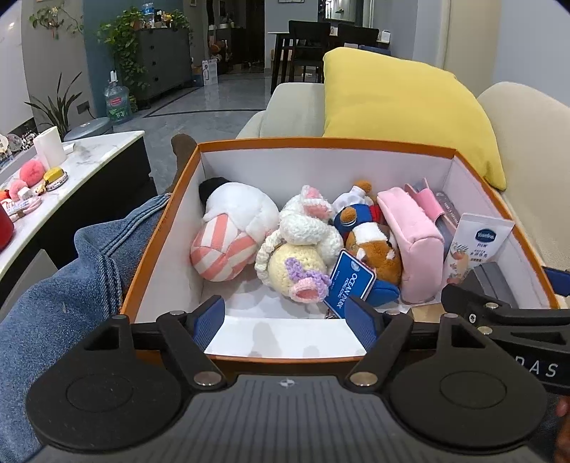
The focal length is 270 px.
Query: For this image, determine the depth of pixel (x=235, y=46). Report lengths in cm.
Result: 357.5 cm.
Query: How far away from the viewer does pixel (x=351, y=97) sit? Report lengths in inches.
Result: 17.9 in.
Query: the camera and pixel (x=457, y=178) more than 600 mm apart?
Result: No.
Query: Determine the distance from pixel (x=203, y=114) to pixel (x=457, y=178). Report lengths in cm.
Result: 229.9 cm.
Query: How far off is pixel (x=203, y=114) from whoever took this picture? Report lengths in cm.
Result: 207.2 cm.
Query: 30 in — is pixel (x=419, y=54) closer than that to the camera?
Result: No.
